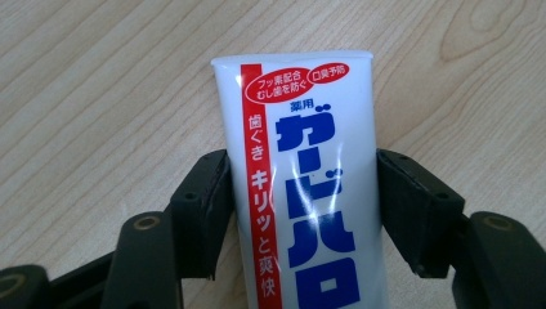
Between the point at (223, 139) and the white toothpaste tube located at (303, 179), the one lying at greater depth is the point at (223, 139).
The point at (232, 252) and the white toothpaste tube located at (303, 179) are 43 mm apart.
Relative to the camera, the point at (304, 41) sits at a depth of 115 mm.
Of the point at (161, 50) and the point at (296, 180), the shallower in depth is the point at (296, 180).
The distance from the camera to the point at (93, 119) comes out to 110 mm.
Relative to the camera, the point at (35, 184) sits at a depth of 107 mm.
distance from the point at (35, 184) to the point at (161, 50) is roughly 71 mm
